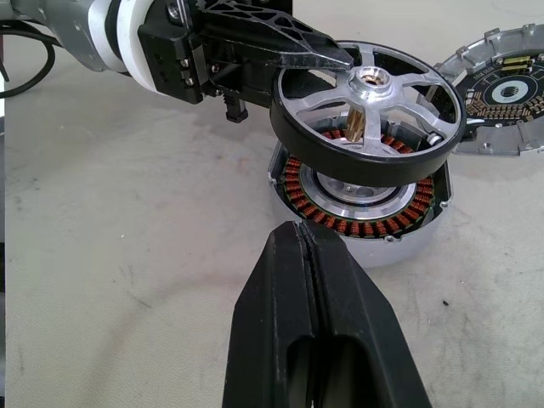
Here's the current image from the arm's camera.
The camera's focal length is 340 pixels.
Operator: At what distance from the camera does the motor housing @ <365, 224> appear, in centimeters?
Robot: 15.1
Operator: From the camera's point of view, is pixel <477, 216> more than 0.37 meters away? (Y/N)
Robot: N.
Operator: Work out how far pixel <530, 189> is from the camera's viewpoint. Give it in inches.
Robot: 7.0
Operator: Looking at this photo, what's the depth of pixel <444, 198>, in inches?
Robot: 6.1
